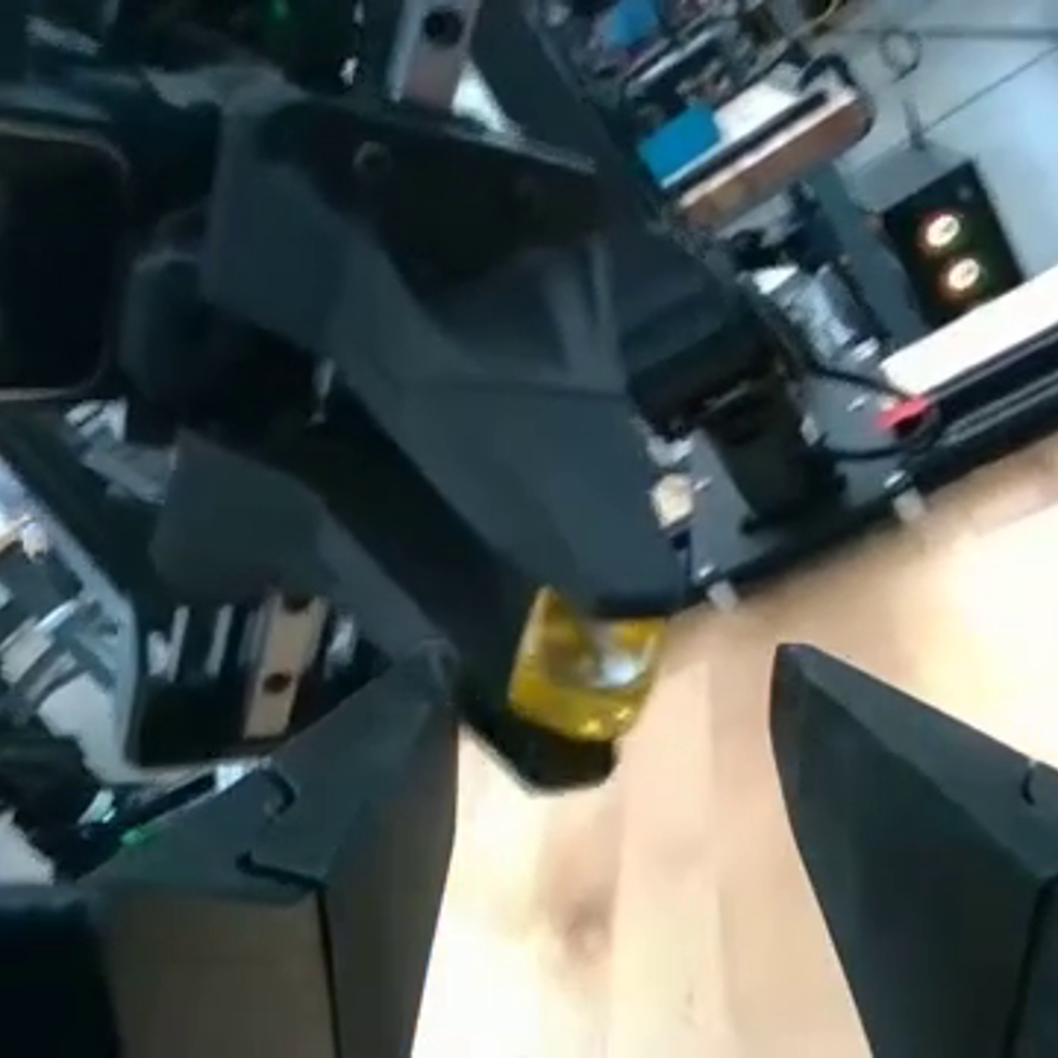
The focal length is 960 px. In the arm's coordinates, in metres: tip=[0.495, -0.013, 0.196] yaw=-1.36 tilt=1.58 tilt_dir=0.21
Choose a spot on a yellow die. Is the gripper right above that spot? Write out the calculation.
Yellow die: at (586, 662)
Going straight down, the gripper lands at: (630, 687)
Offset right in the picture ≈ -0.001 m
Offset up in the picture ≈ -0.008 m (measured parallel to the ground, though from here the point appears above the landing spot)
Picture right, in the arm's axes = (cos(yaw), sin(yaw)) = (cos(-1.36), sin(-1.36)) = (0.209, -0.978)
Picture up, in the arm's axes = (-sin(yaw), cos(yaw)) = (0.978, 0.209)
Move = offset right × picture right + offset up × picture up = -0.001 × (0.209, -0.978) + (-0.008) × (0.978, 0.209) = (-0.008, -0.001) m
Goal = tip + move = (0.495, -0.013) + (-0.008, -0.001) = (0.487, -0.014) m
Length of the move = √((-0.008)² + (-0.001)²) = 0.008 m
Lined up (within 0.02 m)? 0.008 < 0.02, so yes
